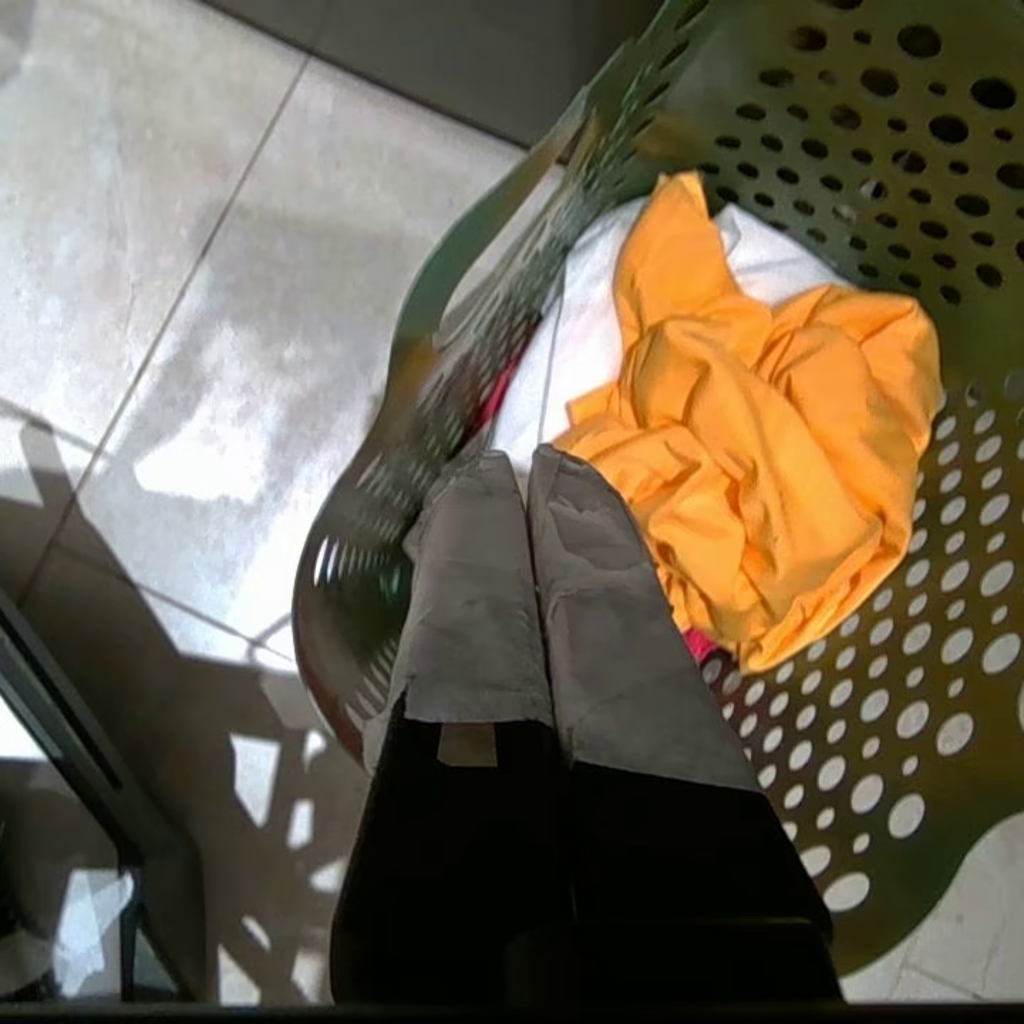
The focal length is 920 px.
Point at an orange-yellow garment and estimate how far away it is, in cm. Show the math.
Position in the image: (757, 428)
Opposite edges: (622, 364), (911, 530)
Apparent size = sqrt((911 - 622)^2 + (530 - 364)^2) = 333 px
True size: about 17.5 cm
Depth = focal length * true size / apparent size = 920 * 17.5 / 333 = 48.3 cm
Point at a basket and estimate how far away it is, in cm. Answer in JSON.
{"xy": [920, 132], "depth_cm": 42.5}
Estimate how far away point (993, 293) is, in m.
0.484
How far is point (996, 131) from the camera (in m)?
0.404
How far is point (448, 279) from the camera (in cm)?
29.3
